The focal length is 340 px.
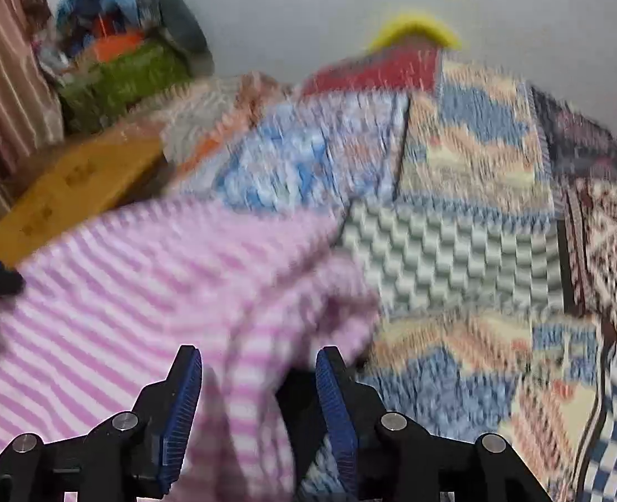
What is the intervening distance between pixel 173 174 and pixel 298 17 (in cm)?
94.1

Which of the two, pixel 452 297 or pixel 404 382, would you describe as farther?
pixel 452 297

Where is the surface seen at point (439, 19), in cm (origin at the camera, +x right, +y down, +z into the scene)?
(50.3, -83.1, 98.3)

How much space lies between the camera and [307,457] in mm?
170

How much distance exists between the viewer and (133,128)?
0.721 meters

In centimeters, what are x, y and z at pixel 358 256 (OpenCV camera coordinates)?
(4.3, 0.4, 29.2)

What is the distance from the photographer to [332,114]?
1.473ft

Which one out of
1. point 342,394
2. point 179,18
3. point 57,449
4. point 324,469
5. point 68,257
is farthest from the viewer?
point 179,18

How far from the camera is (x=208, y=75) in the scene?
146.8cm

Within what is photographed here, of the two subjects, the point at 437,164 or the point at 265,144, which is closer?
the point at 437,164

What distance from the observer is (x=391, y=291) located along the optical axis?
0.258 m

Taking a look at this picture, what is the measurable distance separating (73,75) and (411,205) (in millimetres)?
1525

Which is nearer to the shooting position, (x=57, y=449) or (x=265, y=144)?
(x=57, y=449)

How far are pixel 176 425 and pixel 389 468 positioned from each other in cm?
5.5

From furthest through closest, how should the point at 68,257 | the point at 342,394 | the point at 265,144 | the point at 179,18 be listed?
the point at 179,18 > the point at 265,144 > the point at 68,257 > the point at 342,394

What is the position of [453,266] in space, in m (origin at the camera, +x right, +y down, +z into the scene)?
(0.115, 0.011, 0.257)

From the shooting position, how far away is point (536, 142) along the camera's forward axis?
353mm

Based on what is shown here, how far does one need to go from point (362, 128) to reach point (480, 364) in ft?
1.060

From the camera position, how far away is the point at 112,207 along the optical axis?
51.4cm

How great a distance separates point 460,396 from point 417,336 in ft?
0.163

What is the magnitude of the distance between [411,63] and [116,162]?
55.8 cm

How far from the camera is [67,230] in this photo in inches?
17.88

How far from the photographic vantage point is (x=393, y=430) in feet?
0.244
